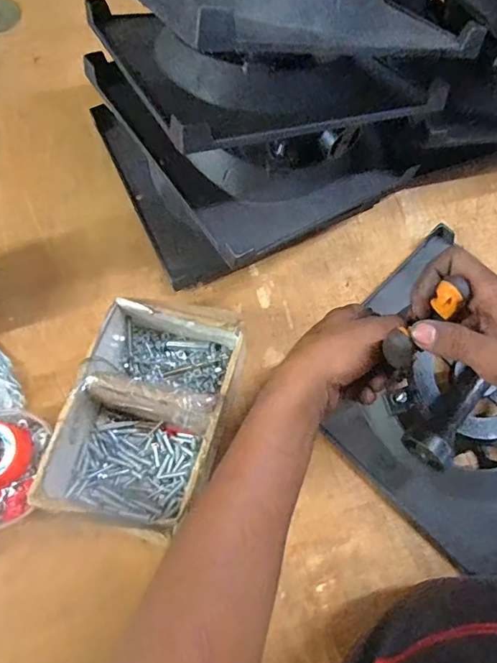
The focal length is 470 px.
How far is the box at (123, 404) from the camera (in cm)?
49.8
